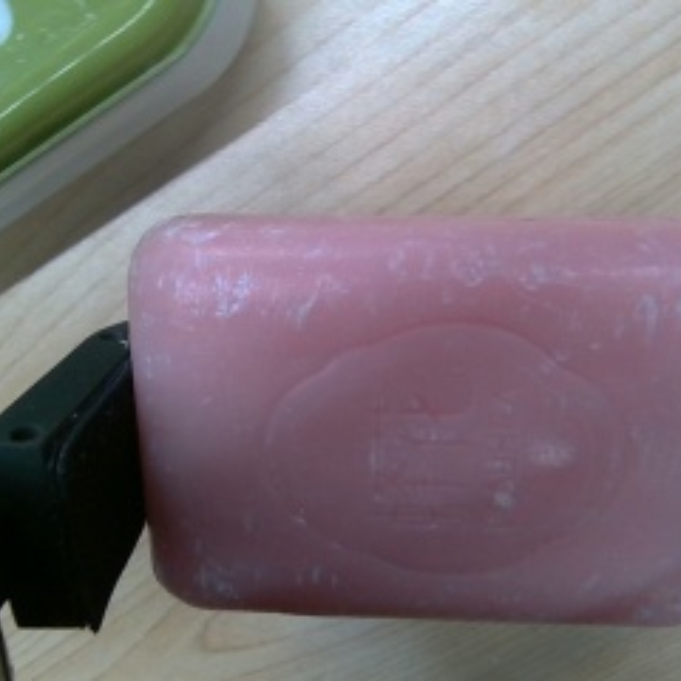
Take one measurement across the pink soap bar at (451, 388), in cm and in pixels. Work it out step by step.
Physical size ≈ 4.6 cm
Opposite edges: (446, 617), (455, 220)
Size in the image = √((455 - 446)² + (617 - 220)²) = 397 px
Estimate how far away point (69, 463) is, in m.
0.065
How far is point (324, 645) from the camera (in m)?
0.142
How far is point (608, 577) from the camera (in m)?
0.071
